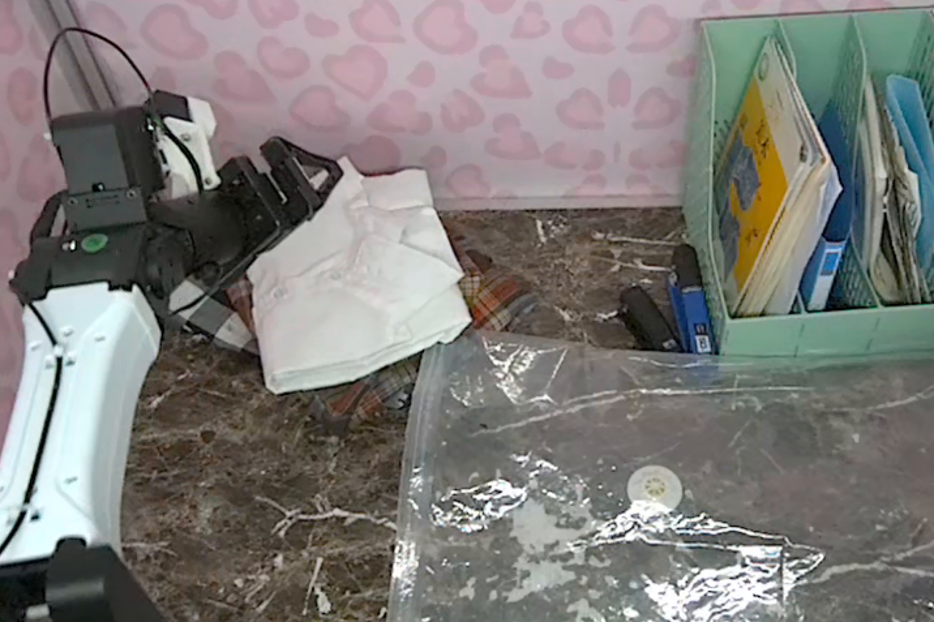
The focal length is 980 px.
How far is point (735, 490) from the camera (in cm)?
98.2
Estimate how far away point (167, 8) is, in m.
1.058
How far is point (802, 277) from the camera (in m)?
0.989
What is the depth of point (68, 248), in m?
0.593
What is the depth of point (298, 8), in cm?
106.3
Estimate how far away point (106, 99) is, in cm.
111.5
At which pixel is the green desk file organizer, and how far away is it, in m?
(843, 174), 0.903 m
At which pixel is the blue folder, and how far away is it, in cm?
(842, 138), 105.7 cm
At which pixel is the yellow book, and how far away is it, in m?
(778, 181), 0.966 m
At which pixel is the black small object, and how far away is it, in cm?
(641, 317), 109.5 cm
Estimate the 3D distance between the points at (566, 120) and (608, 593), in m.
0.560
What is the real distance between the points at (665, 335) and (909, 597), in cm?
35.3
